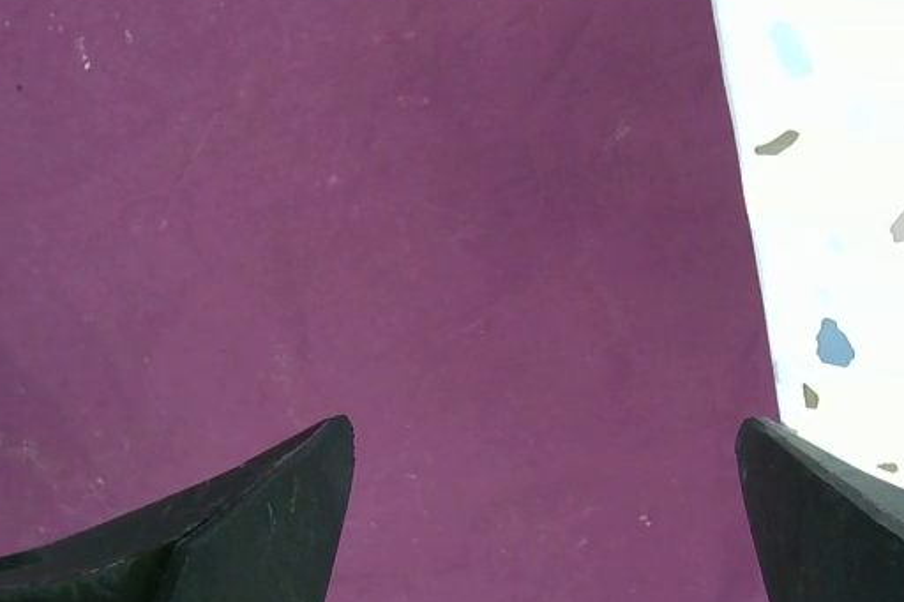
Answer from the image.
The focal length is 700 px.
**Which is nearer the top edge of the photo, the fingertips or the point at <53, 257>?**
The point at <53, 257>.

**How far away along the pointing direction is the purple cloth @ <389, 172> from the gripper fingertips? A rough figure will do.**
Roughly 12 centimetres.

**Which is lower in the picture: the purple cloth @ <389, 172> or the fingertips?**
The fingertips.

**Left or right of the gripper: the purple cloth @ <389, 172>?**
Left.

